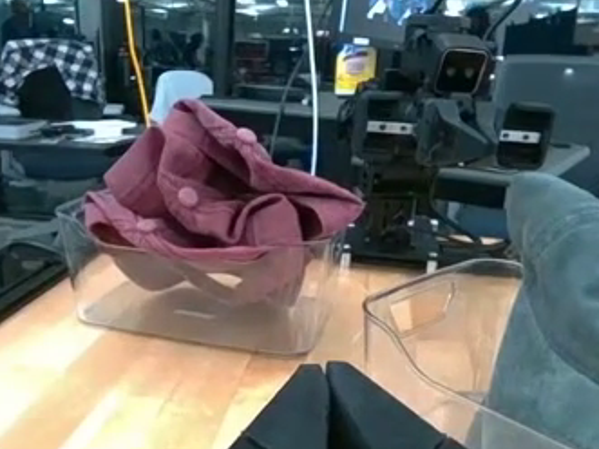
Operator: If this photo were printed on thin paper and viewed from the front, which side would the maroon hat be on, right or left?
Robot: left
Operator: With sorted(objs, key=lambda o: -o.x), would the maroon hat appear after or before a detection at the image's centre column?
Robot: after
